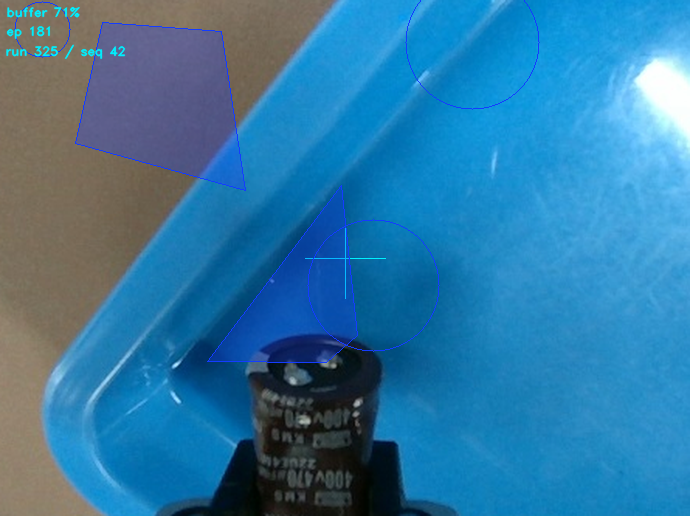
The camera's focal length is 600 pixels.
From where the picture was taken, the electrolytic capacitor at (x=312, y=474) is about 5.0 inches away.
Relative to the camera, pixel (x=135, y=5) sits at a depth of 5.6 inches.
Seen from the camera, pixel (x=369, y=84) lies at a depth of 4.4 inches.
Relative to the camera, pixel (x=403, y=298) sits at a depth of 6.2 inches.
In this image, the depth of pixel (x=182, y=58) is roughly 5.8 inches.
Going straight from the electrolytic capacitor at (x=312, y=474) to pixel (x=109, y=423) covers 2.6 inches.
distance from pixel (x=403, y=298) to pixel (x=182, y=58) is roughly 3.2 inches
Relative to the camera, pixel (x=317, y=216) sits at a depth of 6.0 inches.
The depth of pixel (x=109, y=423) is 6.3 inches.
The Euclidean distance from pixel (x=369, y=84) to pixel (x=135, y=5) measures 2.7 inches.
